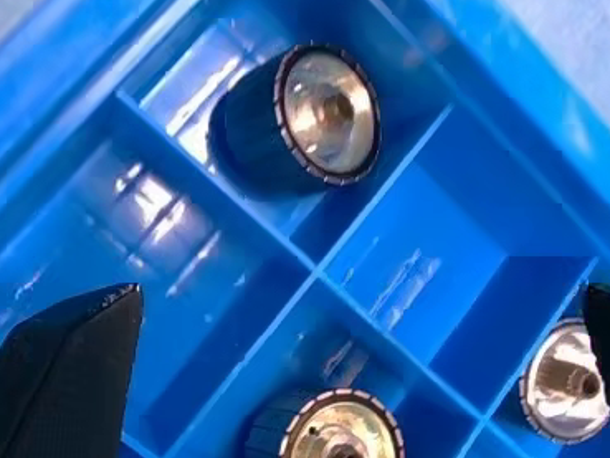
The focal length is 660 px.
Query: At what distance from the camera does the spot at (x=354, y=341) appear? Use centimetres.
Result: Approximately 18.6 centimetres.
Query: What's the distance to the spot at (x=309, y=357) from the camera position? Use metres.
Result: Approximately 0.184 metres.
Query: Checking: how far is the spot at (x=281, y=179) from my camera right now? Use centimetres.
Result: Approximately 16.8 centimetres.
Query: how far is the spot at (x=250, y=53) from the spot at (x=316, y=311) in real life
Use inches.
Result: Approximately 2.9 inches.
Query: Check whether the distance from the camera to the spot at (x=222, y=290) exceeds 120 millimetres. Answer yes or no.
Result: Yes.
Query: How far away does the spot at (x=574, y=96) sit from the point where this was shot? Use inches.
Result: Approximately 6.0 inches.
